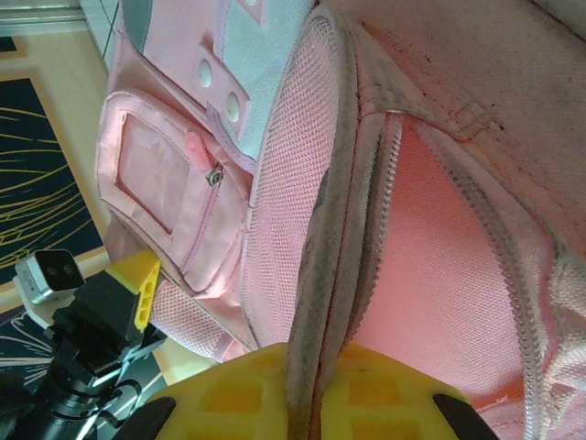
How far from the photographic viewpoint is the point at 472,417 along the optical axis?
56mm

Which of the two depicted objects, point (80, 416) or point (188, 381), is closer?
point (188, 381)

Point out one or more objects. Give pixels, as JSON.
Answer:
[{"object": "bag", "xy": [439, 275]}]

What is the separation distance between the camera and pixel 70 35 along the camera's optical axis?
0.638 meters

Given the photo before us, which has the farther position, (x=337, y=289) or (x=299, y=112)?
(x=299, y=112)

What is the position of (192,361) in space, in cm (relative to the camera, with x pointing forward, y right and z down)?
(74.1, -20.6, 28.3)

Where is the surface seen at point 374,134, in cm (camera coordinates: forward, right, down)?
(8.1, 1.9, -2.0)

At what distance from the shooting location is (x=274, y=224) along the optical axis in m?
0.159

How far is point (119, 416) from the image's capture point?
31.6 cm

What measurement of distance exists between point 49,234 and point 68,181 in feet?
0.319

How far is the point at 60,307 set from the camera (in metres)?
0.310

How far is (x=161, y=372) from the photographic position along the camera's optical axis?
71.0 cm

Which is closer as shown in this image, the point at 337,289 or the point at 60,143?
the point at 337,289

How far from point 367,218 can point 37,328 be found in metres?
0.714

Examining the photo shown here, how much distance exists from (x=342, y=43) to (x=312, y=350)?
0.253ft

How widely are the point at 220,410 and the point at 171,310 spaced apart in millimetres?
252

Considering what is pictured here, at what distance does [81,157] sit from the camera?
0.645 m

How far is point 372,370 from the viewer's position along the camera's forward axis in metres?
0.071
